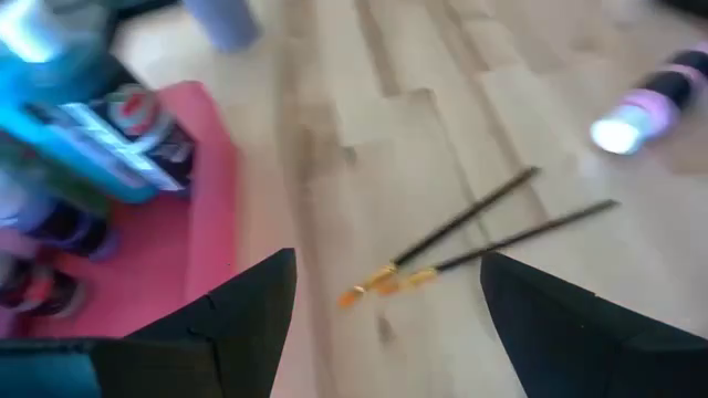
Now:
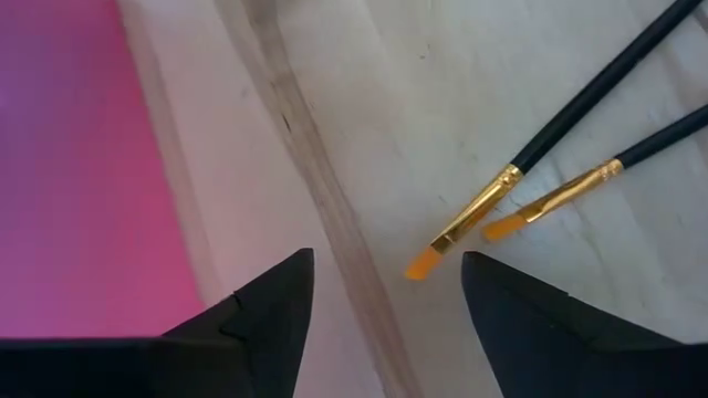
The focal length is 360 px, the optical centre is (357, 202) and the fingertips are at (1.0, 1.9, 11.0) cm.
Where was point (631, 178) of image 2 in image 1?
[444, 279]
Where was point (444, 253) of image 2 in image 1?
[360, 296]
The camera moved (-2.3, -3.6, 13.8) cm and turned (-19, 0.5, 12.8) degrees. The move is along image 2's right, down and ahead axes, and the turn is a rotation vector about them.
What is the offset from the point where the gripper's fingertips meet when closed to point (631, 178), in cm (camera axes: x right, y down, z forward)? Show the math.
Same point in image 1: (444, 279)
Lens distortion: small
Corrected for the turn = (444, 279) rotated by (19, -0.5, -12.8) degrees = (442, 139)
Disparity in x = 442 - 631 = -189 px
Pixels from centre = 442 - 357 = 85 px
Depth = (focal length · move right - pixels from centre · move ahead) / disparity = (360 · (-2.3) - 85 · 13.8) / (-189) = (-828 - 1173) / (-189) = -2001 / (-189) = 10.6 cm
Right of the camera = (x - centre x) · depth / focal length = (631 - 357) · 10.6 / 360 = 8.1 cm
Down from the camera = (y - centre y) · depth / focal length = (178 - 202) · 10.6 / 360 = -0.7 cm
Offset = (right, down, depth) - fingertips = (8.1, -0.7, 10.6) - (1.0, 1.9, 11.0) = (7.1, -2.6, -0.4) cm
Between the fingers? no
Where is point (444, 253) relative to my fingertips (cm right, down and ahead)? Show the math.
Same point in image 1: (360, 296)
Lens distortion: small
Corrected for the turn = (360, 296) rotated by (19, -0.5, -12.8) degrees = (364, 173)
Disparity in x = 364 - 444 = -80 px
Pixels from centre = 364 - 357 = 7 px
Depth = (focal length · move right - pixels from centre · move ahead) / disparity = (360 · (-2.3) - 7 · 13.8) / (-80) = (-828 - 96.6) / (-80) = -924.6 / (-80) = 11.6 cm
Right of the camera = (x - centre x) · depth / focal length = (444 - 357) · 11.6 / 360 = 2.8 cm
Down from the camera = (y - centre y) · depth / focal length = (253 - 202) · 11.6 / 360 = 1.6 cm
Offset = (right, down, depth) - fingertips = (2.8, 1.6, 11.6) - (1.0, 1.9, 11.0) = (1.8, -0.3, 0.6) cm
Between the fingers? maybe
